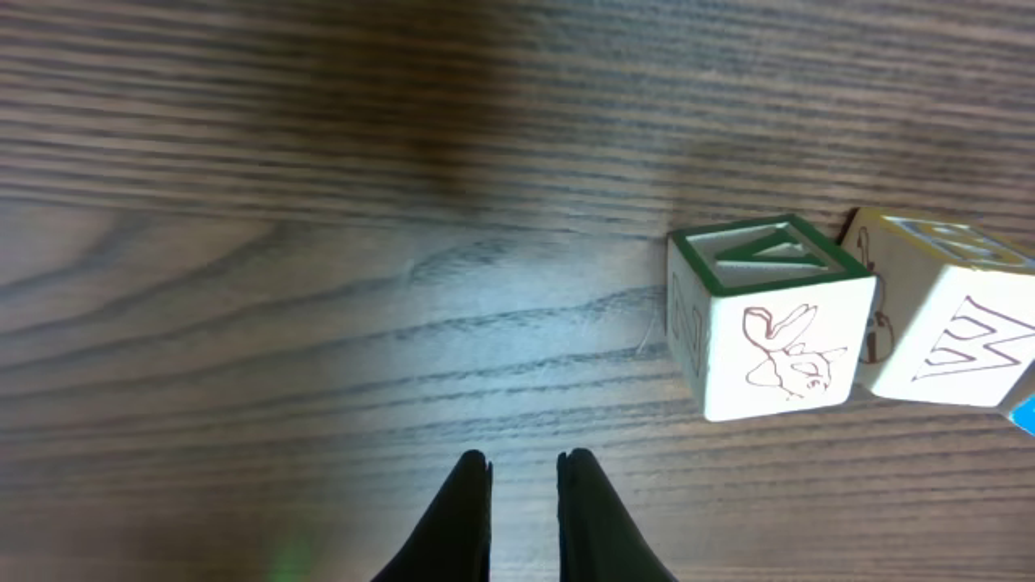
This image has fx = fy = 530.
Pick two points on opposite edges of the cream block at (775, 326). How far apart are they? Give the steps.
Physical size ≈ 4.1 cm
Endpoints: (761, 219), (786, 410)
Apparent size = √((786 − 761)² + (410 − 219)²) = 193 px
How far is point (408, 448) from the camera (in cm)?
15.1
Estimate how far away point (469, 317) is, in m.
0.129
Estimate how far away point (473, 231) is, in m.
0.118
